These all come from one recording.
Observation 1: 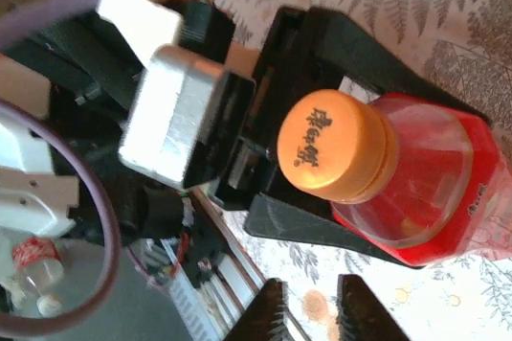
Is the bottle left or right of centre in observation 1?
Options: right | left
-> right
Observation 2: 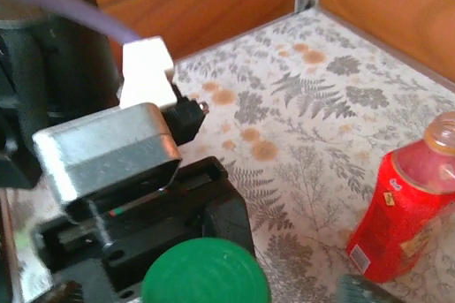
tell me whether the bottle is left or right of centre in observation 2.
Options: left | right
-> right
